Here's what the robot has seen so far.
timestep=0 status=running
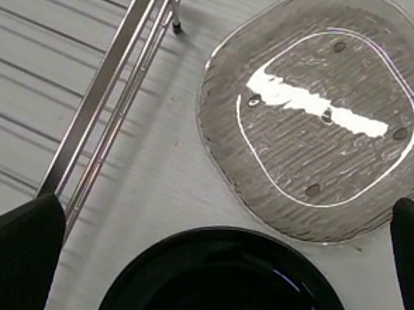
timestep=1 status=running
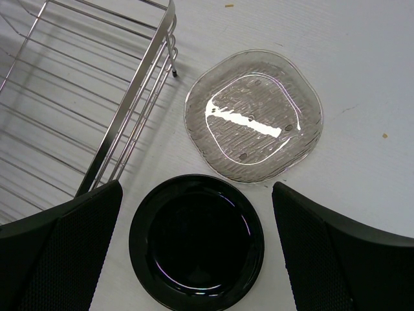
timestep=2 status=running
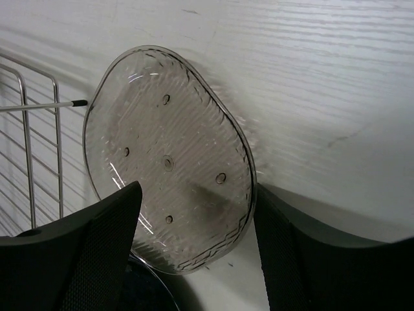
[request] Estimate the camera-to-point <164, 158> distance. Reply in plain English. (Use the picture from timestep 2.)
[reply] Estimated at 7.3in.
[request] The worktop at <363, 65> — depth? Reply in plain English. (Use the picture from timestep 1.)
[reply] It's about 11.5in away.
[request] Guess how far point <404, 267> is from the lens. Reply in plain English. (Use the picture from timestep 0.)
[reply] The depth is 5.3in.
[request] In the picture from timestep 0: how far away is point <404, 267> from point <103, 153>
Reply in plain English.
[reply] Approximately 8.9in.
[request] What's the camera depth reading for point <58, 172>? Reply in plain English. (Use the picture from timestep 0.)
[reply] Around 9.4in.
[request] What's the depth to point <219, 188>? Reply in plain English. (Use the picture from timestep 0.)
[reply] 13.3in from the camera.
